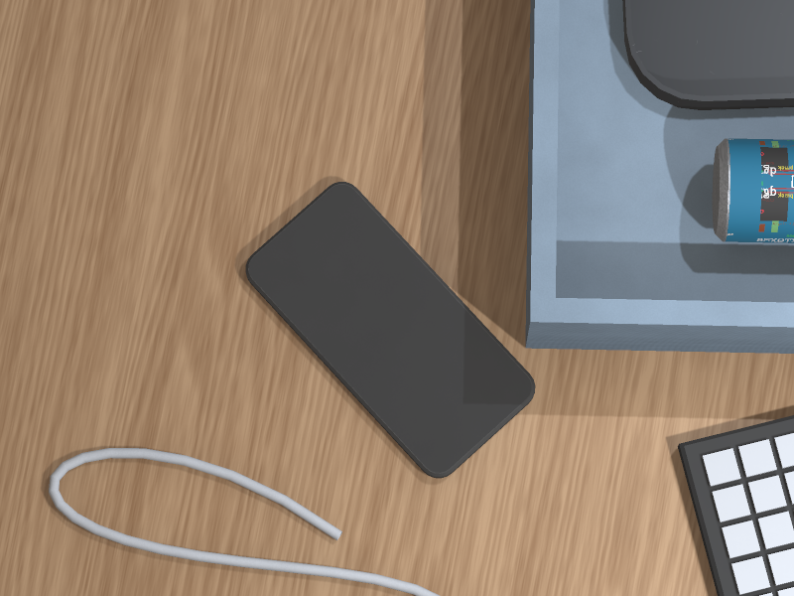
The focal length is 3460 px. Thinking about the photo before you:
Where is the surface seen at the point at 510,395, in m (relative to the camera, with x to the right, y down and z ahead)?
(0.058, 0.050, 1.781)

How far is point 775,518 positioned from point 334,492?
0.740 feet

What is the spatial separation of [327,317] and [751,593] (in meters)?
0.259

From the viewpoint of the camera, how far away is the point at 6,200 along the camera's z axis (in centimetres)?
181.0

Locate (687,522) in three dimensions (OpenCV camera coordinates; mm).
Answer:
(149, 115, 1776)

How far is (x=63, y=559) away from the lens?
177.4cm

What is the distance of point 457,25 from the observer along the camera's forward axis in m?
1.826

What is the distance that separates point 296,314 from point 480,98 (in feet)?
0.496

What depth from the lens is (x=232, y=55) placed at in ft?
5.983

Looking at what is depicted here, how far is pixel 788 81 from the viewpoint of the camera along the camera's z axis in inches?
71.40

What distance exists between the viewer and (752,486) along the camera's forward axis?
1762mm

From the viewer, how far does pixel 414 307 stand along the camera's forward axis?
70.45 inches

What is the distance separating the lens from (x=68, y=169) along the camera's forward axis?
1.812 metres

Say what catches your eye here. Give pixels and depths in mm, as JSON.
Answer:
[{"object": "phone", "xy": [390, 329], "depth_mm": 1787}]

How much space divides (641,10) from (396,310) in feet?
0.676
